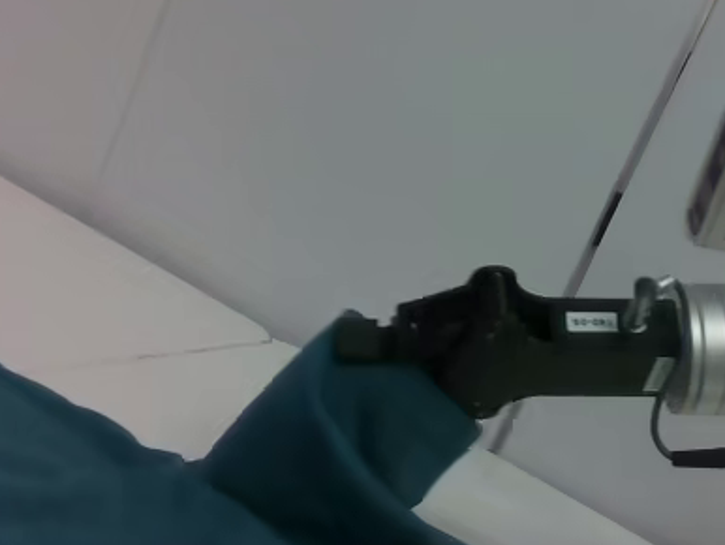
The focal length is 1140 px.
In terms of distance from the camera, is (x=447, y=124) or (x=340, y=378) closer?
(x=340, y=378)

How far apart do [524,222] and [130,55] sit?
35.0 cm

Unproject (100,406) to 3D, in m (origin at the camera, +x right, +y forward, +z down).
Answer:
(-0.133, 0.595, 0.069)

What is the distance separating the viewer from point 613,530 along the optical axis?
0.739 meters

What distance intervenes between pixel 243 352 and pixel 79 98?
0.291 meters

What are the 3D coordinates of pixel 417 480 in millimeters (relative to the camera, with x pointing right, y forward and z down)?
(25, 516, 94)

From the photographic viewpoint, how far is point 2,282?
0.714 metres

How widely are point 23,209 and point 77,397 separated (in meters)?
0.338

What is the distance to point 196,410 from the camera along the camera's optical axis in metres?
0.643

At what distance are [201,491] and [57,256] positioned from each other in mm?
367

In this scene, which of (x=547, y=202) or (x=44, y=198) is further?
(x=44, y=198)

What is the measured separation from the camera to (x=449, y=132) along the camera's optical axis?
0.818 m

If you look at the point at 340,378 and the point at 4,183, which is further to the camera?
the point at 4,183

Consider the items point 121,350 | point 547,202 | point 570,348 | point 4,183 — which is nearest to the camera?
point 570,348

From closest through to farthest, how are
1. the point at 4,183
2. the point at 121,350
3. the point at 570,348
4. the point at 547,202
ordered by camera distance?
the point at 570,348, the point at 121,350, the point at 547,202, the point at 4,183

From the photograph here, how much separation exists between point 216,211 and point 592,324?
46.0 centimetres

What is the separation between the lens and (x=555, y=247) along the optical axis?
789 mm

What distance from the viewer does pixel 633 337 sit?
0.489 metres

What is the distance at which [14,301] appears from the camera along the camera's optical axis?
68.9cm

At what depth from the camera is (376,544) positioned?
49.4cm

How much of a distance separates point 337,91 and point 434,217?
12.2cm

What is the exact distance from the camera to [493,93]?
0.804 metres

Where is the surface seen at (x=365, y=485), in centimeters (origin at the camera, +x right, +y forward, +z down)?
(0.1, 49.3, 9.2)
